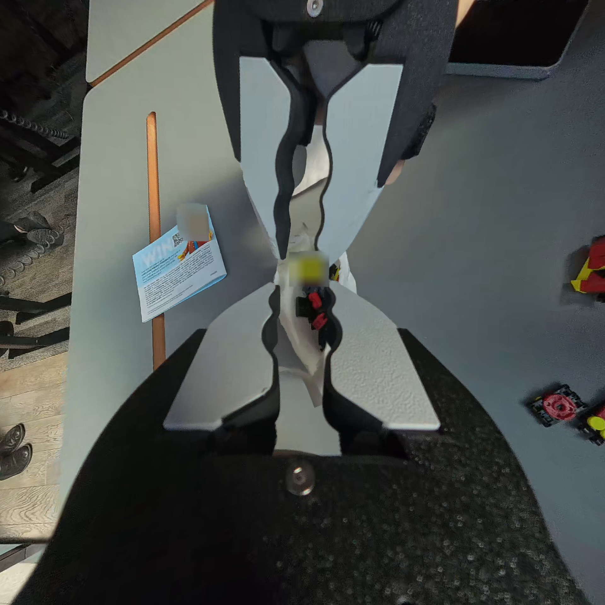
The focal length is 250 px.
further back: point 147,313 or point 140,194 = Point 140,194
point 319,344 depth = 6.2 in
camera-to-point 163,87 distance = 16.2 in
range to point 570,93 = 8.3 in
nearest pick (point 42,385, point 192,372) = Point 192,372
